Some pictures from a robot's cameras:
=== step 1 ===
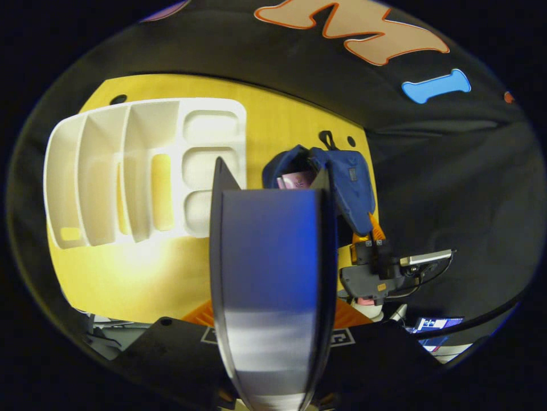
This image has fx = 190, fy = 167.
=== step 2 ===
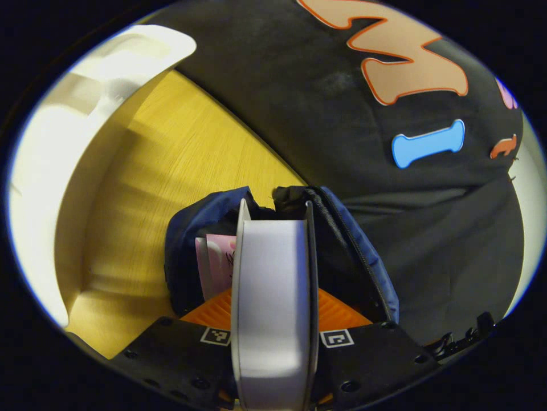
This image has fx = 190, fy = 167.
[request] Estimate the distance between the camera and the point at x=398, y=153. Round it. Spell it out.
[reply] thirty-seven centimetres
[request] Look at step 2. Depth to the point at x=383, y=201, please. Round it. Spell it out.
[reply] forty-eight centimetres
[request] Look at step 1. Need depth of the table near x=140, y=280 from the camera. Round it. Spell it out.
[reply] thirty centimetres
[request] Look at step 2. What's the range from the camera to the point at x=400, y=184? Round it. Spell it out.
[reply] forty-three centimetres
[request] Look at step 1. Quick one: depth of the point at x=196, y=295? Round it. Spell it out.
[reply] thirty-seven centimetres
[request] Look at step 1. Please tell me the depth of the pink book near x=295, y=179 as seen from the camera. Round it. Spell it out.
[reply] forty-seven centimetres
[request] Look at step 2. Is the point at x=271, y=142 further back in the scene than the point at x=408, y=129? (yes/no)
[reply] yes
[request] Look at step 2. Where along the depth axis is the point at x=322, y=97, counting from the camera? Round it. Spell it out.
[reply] thirty centimetres
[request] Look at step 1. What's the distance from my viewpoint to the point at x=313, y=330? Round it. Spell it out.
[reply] six centimetres
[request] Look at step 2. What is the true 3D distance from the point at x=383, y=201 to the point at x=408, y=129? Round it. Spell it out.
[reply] twenty-six centimetres
